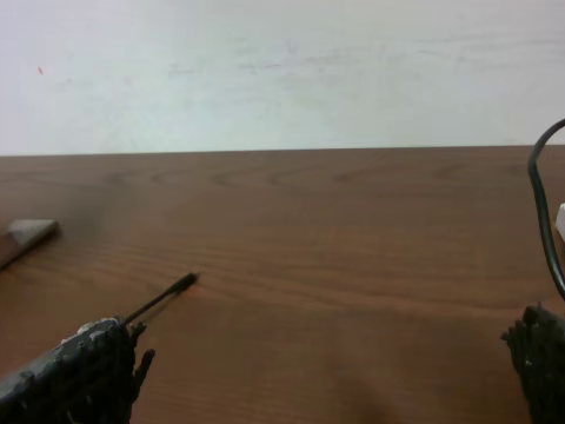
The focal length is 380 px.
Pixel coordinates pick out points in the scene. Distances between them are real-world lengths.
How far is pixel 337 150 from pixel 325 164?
51mm

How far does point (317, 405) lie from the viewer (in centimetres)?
25.6

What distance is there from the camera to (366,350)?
0.284m

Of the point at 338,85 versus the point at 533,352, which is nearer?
the point at 533,352

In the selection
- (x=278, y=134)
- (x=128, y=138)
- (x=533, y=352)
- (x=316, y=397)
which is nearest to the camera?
(x=533, y=352)

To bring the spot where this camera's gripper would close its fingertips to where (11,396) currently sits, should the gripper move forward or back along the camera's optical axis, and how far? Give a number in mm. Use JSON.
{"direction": "back", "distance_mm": 27}

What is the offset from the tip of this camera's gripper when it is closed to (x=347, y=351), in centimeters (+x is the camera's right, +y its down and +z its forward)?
(4.2, 7.1, 19.2)

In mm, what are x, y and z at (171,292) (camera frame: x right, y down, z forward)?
(-107, 79, 383)

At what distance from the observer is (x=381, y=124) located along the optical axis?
0.577 meters

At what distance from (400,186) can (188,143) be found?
393 mm

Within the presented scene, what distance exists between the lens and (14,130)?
31.26 inches

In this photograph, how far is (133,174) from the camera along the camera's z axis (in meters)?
0.660

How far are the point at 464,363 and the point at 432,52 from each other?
1.372 ft

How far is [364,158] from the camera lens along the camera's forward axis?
0.565 metres

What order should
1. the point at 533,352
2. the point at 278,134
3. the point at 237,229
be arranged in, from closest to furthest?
the point at 533,352
the point at 237,229
the point at 278,134

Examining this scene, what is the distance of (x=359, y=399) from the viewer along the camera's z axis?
25.2 cm

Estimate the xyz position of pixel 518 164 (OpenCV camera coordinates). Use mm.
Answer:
(308, -62, 470)

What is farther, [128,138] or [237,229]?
[128,138]

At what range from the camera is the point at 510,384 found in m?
0.237

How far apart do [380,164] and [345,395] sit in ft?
1.169

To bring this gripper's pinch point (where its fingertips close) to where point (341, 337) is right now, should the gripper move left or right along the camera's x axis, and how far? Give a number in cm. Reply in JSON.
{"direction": "right", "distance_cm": 3.9}

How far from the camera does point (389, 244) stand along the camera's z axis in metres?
0.383

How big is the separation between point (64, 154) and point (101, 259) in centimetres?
44.2

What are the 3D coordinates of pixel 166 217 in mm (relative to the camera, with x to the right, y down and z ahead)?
(-151, 7, 517)

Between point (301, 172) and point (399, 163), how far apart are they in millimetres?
141

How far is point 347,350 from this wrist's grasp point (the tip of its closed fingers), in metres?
0.210

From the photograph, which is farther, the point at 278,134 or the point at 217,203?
the point at 278,134
